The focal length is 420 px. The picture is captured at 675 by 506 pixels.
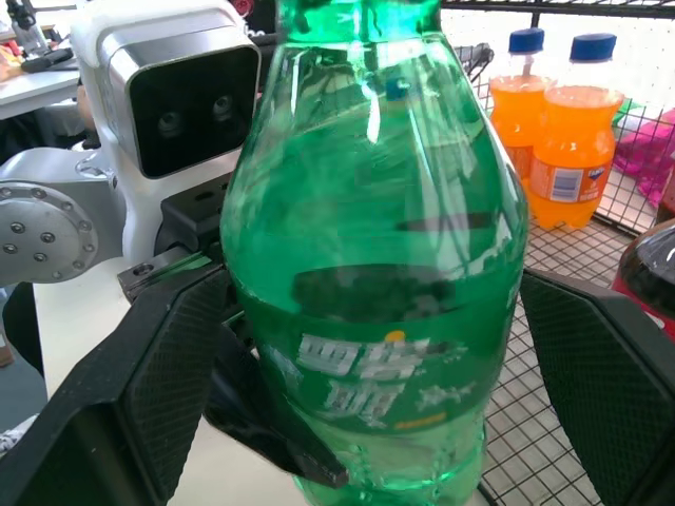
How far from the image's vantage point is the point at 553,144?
1.141 ft

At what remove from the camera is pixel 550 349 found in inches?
3.23

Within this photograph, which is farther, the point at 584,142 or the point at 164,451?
the point at 584,142

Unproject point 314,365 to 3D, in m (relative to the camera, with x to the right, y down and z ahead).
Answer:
(-0.003, 0.021, 0.077)

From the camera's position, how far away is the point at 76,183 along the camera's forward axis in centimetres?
18.7

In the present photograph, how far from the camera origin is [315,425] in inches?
3.56

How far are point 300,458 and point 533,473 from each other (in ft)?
0.64

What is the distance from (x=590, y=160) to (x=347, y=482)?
0.34 metres

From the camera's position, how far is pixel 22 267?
19.9cm

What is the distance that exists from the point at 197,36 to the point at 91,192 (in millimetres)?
106

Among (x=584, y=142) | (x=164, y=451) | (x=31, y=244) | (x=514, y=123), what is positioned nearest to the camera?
(x=164, y=451)

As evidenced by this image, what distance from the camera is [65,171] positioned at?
189mm

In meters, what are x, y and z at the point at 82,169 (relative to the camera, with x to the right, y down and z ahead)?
(-0.116, -0.038, 0.191)

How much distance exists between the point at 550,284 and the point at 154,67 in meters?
0.11

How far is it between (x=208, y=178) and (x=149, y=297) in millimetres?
83

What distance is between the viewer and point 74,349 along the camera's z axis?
34.7 cm

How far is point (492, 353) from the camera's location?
0.08 m

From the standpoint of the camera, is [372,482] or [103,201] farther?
[103,201]

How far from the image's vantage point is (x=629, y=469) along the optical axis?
0.202 feet

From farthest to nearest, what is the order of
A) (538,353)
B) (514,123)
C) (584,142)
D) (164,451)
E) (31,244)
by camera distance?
1. (514,123)
2. (584,142)
3. (31,244)
4. (538,353)
5. (164,451)

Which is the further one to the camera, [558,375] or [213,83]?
[213,83]

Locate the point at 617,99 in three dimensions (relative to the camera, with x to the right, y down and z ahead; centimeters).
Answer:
(22.3, -12.0, 32.3)

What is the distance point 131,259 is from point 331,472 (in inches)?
4.10
